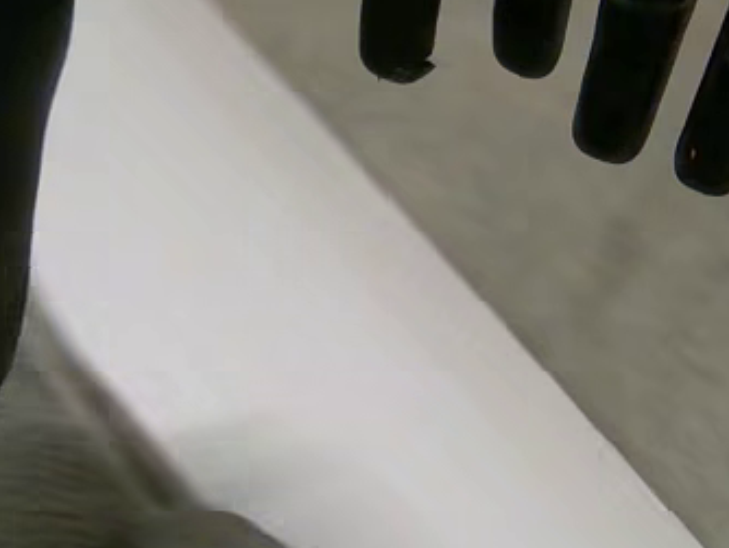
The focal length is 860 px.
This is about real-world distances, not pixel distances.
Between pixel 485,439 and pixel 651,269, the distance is 0.207 m.
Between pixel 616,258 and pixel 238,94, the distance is 0.323 m.
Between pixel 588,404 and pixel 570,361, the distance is 0.036 m.
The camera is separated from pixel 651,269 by 0.631 m.
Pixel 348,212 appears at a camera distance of 0.653 m.
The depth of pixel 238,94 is 0.700 m.
